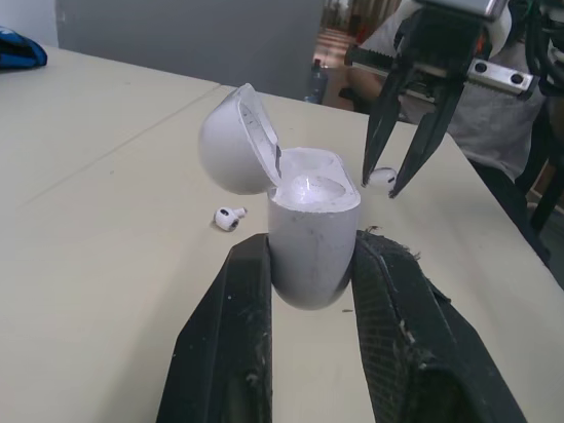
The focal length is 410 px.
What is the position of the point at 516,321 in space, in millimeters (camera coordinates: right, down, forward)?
(150, 71, 258)

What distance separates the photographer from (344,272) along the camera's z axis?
8.9cm

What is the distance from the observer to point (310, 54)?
0.840 metres

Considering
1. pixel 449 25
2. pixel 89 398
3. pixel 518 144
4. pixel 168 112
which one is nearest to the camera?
pixel 89 398

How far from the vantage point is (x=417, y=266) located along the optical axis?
3.02 inches

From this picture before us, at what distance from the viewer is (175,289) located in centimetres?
23.2

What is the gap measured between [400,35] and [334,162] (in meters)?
0.175

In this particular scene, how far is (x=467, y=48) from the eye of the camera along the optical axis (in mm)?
207

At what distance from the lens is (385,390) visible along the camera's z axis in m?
0.069

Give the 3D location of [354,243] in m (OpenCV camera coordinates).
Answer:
(0.016, 0.007, 0.090)

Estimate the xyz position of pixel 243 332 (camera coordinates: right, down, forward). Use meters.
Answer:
(-0.006, 0.019, 0.064)

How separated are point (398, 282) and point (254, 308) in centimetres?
2.6

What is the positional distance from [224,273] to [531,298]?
0.925 feet

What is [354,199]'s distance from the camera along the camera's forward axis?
8.6 cm

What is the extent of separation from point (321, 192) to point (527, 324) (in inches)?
9.39

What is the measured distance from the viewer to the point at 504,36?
22.0cm

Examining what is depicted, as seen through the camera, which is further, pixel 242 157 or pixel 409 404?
pixel 242 157

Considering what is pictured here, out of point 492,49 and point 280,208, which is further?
point 492,49

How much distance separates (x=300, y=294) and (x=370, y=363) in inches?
0.82

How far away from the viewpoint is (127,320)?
20.6 centimetres

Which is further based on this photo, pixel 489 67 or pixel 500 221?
pixel 500 221

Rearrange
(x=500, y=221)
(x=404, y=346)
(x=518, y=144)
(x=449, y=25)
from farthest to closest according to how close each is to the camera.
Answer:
(x=518, y=144), (x=500, y=221), (x=449, y=25), (x=404, y=346)

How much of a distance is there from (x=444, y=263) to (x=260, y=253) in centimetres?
25.4
